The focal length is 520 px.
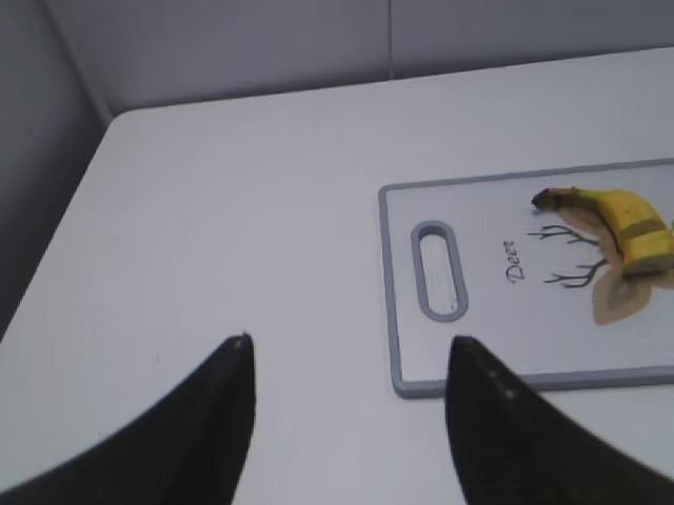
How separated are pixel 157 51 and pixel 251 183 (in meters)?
0.245

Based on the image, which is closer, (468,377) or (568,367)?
(468,377)

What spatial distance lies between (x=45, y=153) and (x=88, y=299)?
0.804 feet

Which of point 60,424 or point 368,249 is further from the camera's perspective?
point 368,249

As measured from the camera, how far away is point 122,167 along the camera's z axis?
62.8 centimetres

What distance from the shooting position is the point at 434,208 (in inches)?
19.82

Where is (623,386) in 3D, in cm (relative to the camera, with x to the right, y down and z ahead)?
(20.1, 10.6, 37.0)

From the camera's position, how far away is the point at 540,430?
80 millimetres

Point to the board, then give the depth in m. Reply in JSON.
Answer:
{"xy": [399, 317], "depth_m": 0.422}

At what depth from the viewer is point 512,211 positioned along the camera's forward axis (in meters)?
0.488

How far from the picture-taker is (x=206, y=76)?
0.697m

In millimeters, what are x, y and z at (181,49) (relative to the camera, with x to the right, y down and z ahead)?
(-204, -241, 670)

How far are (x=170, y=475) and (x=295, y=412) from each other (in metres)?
0.333

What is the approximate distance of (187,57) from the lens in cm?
67.7

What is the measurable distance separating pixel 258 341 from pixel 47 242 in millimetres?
352

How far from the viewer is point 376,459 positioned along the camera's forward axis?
0.354 meters

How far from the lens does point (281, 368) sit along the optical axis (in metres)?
0.411

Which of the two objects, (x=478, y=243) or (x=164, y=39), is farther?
(x=164, y=39)
